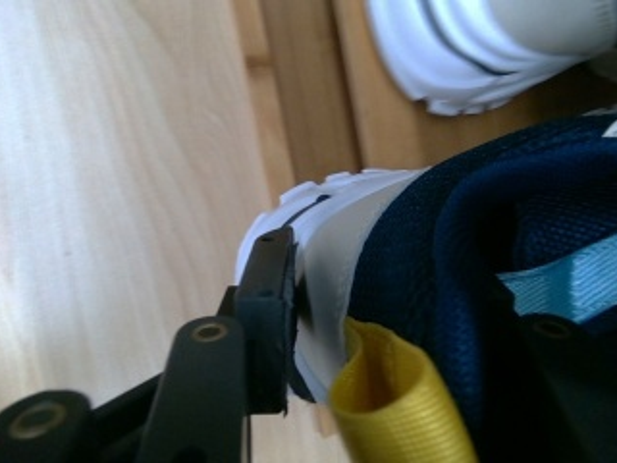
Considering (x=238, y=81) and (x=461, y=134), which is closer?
(x=461, y=134)

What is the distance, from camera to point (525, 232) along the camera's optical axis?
0.312 feet

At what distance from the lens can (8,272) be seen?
0.291m

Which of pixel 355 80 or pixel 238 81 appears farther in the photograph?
pixel 238 81

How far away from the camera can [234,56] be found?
32.2 centimetres

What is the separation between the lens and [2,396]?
295 millimetres

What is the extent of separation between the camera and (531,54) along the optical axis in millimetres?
133

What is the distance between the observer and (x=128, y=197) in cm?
30.9

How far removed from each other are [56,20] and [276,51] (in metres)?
0.153

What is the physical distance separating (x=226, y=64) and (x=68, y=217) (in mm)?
161

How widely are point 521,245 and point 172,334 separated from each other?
287mm

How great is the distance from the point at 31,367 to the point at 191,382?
1.009ft

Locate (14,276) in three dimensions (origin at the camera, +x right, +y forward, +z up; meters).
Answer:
(-0.203, 0.292, -0.031)

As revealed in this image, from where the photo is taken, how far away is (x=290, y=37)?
1.091 feet

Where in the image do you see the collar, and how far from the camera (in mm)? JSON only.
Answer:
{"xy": [529, 240], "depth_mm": 95}

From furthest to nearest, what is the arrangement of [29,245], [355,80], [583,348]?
[29,245] > [355,80] > [583,348]

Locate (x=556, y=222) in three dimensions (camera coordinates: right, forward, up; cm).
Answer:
(5.7, 9.5, 0.2)

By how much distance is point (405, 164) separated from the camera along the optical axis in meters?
0.165
